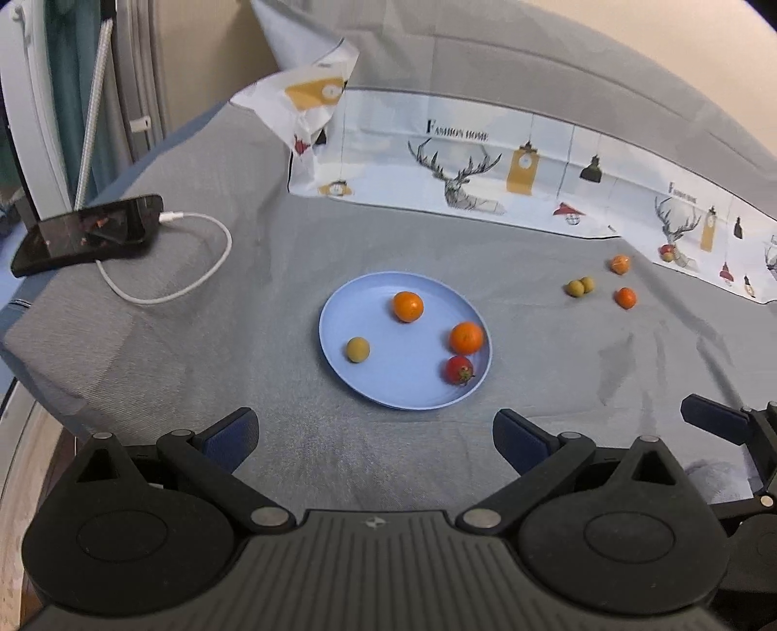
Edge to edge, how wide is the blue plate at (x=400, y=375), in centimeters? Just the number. 19.5
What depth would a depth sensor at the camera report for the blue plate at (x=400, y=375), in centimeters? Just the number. 38.3
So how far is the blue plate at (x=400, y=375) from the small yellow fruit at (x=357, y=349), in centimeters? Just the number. 5.5
